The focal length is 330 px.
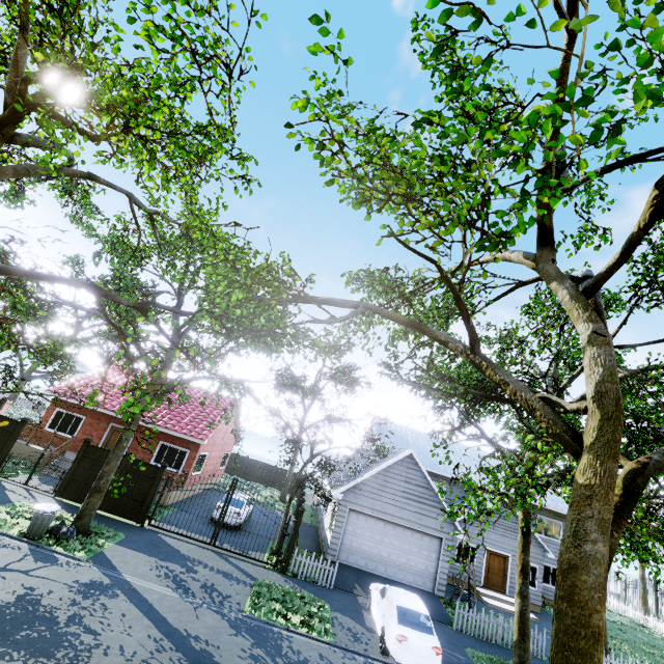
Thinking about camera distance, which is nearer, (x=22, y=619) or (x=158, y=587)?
(x=22, y=619)

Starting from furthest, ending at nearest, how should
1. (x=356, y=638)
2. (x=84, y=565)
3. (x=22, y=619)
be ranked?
(x=356, y=638) → (x=84, y=565) → (x=22, y=619)

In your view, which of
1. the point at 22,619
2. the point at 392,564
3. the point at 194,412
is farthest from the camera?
the point at 194,412

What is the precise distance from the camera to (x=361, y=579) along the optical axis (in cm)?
1545

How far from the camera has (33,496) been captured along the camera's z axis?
14.2 m

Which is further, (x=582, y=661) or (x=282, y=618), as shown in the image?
(x=282, y=618)

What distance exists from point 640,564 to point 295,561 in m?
35.5

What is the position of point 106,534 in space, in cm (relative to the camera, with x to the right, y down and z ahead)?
(-867, 779, 1276)

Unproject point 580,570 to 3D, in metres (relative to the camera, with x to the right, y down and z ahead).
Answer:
(2.71, 2.60, 3.62)

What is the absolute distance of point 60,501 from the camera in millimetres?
14555

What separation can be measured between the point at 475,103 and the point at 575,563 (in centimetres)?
502

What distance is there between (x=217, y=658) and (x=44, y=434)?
1957cm

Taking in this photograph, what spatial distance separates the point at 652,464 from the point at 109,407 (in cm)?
2475

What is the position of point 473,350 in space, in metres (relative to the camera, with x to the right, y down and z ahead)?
(2.45, 0.31, 5.75)

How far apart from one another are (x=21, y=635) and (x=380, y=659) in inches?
375

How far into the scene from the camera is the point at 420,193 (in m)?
4.70

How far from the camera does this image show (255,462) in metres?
37.0

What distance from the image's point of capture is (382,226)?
195 inches

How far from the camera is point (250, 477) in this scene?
119ft

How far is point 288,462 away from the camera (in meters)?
19.1

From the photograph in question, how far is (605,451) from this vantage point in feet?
13.4

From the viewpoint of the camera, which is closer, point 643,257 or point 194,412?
point 643,257

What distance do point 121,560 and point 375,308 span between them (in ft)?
40.5
